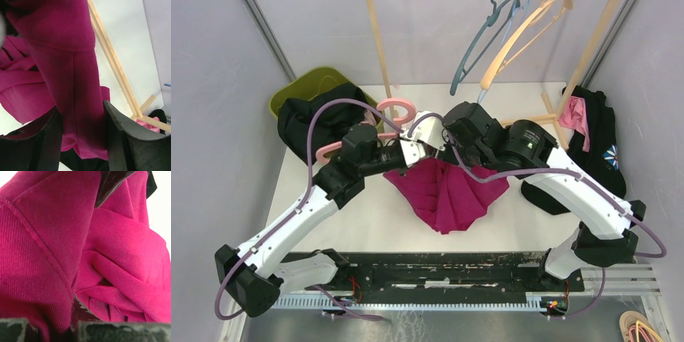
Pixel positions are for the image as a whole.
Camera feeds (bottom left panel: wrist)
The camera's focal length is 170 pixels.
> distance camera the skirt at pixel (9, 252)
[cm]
Depth: 6.4 centimetres.
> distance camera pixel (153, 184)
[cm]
Depth: 51.0 centimetres.
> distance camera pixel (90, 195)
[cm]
Depth: 8.7 centimetres.
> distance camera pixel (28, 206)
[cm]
Depth: 6.9 centimetres.
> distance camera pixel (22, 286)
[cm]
Depth: 6.5 centimetres.
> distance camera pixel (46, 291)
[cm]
Depth: 6.8 centimetres.
